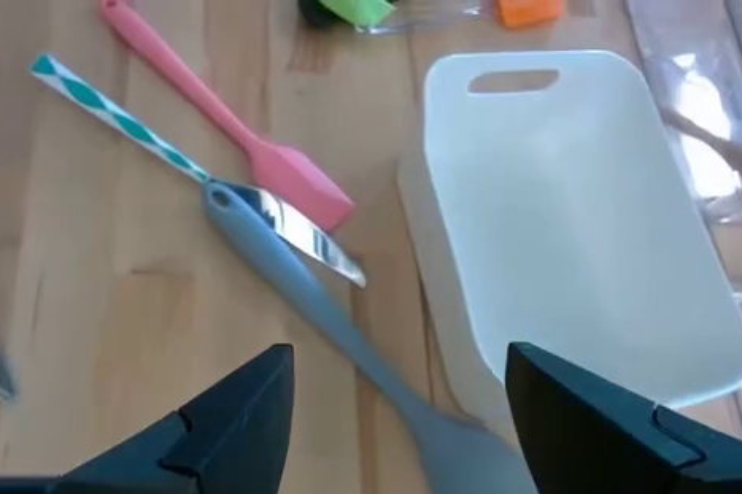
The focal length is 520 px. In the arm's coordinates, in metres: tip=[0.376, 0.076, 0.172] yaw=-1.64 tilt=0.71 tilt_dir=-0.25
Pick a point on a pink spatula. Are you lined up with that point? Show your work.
Pink spatula: pixel (286, 173)
Spot straight below the gripper: (332, 427)
Offset right in the picture ≈ -0.031 m
Offset up in the picture ≈ 0.146 m
Picture right, in the arm's axes = (cos(yaw), sin(yaw)) = (cos(-1.64), sin(-1.64)) = (-0.069, -0.998)
Picture up, in the arm's axes = (-sin(yaw), cos(yaw)) = (0.998, -0.069)
Move = offset right × picture right + offset up × picture up = -0.031 × (-0.069, -0.998) + 0.146 × (0.998, -0.069) = (0.148, 0.021) m
Target = tip + move = (0.376, 0.076) + (0.148, 0.021) = (0.524, 0.097) m
Distance to move = √(0.148² + 0.021²) = 0.149 m
Lined up (within 0.02 m)? 0.149 ≥ 0.02, so no
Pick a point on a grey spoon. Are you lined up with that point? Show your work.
Grey spoon: pixel (472, 467)
Spot straight below the gripper: (332, 427)
Offset right in the picture ≈ 0.079 m
Offset up in the picture ≈ -0.021 m
Picture right, in the arm's axes = (cos(yaw), sin(yaw)) = (cos(-1.64), sin(-1.64)) = (-0.069, -0.998)
Picture up, in the arm's axes = (-sin(yaw), cos(yaw)) = (0.998, -0.069)
Move = offset right × picture right + offset up × picture up = 0.079 × (-0.069, -0.998) + (-0.021) × (0.998, -0.069) = (-0.026, -0.077) m
Target = tip + move = (0.376, 0.076) + (-0.026, -0.077) = (0.350, -0.001) m
Distance to move = √((-0.026)² + (-0.077)²) = 0.081 m
Lined up (within 0.02 m)? 0.081 ≥ 0.02, so no
